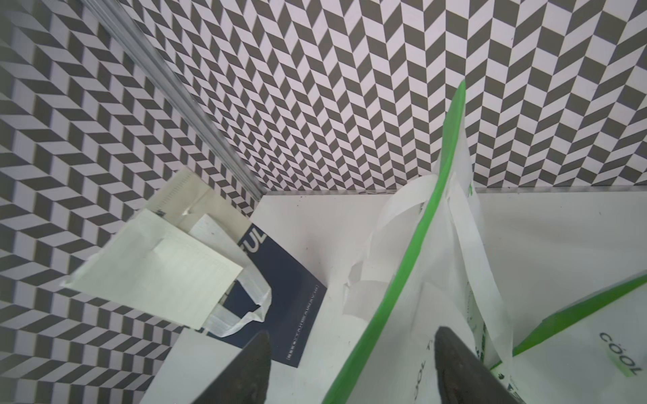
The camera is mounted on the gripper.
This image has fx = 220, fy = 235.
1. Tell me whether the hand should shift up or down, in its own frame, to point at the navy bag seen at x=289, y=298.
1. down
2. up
1
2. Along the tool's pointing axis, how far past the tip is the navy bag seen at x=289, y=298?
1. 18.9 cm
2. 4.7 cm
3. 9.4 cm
1
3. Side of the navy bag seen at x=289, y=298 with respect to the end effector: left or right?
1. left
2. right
1
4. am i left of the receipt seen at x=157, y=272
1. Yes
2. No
2
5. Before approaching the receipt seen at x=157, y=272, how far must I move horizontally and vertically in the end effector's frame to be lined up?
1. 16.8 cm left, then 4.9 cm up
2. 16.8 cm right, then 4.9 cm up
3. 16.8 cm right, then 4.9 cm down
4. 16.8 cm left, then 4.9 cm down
4
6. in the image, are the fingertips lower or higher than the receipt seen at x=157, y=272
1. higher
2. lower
2
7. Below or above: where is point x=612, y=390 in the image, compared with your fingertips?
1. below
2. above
1
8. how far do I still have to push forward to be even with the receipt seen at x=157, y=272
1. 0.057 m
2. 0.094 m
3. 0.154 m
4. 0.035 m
2
